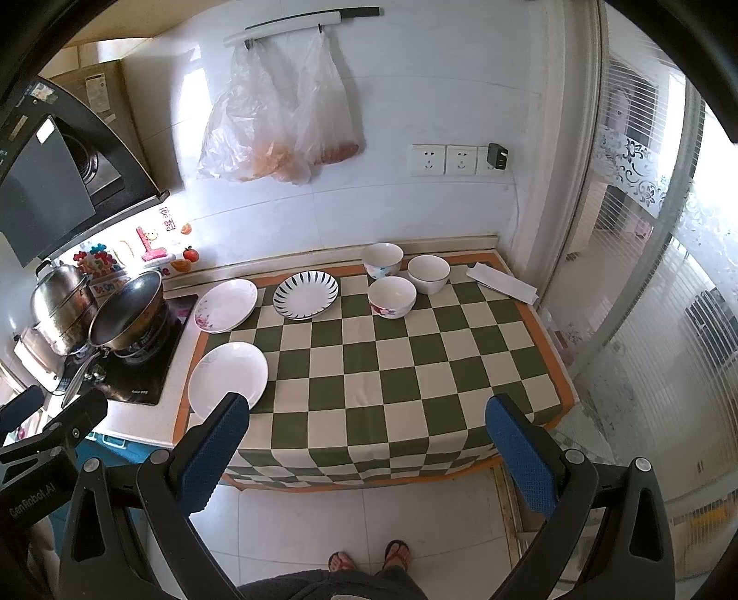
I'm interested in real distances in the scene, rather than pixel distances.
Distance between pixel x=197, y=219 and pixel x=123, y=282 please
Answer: 0.497 m.
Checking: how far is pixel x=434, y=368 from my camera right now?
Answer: 0.590 m.
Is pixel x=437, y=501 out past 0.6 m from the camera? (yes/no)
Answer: Yes.
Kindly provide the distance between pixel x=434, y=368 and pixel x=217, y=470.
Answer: 0.551 m.
